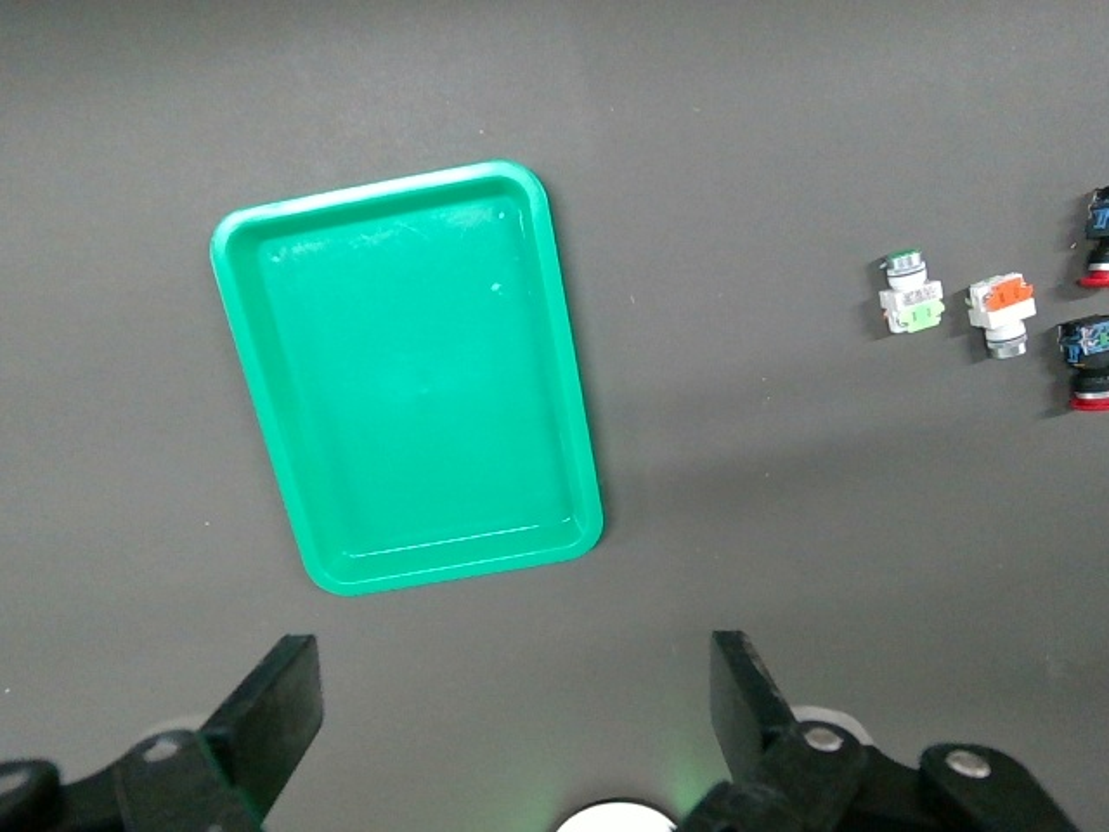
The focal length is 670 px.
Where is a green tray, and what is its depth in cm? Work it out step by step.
Position in the image: (408, 371)
Opposite edges: (371, 185), (446, 580)
Apparent span = √((446 − 371)² + (580 − 185)²) = 402 px
Actual span ≈ 33.2 cm
Depth = focal length × actual span / apparent span = 670 × 33.2 / 402 = 55.3 cm
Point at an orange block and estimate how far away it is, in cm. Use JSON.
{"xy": [1004, 316], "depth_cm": 52.9}
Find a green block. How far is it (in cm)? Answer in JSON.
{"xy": [910, 295], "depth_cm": 52.7}
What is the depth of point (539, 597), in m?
0.622
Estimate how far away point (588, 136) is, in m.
0.520
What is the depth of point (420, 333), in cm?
55.9
